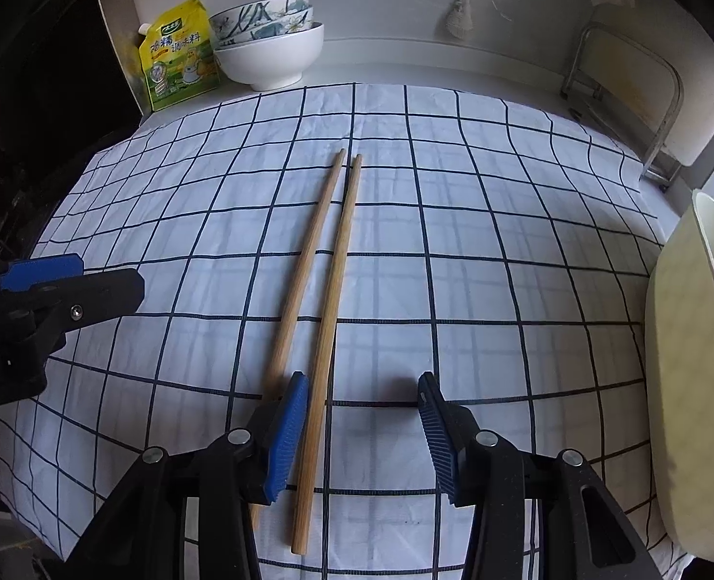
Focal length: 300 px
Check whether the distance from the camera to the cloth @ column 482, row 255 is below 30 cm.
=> Yes
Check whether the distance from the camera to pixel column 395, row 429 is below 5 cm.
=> No
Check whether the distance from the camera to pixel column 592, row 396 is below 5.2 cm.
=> No
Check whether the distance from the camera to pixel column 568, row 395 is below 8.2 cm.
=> No
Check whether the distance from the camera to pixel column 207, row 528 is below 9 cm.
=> Yes
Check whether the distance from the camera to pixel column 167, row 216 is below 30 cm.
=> Yes
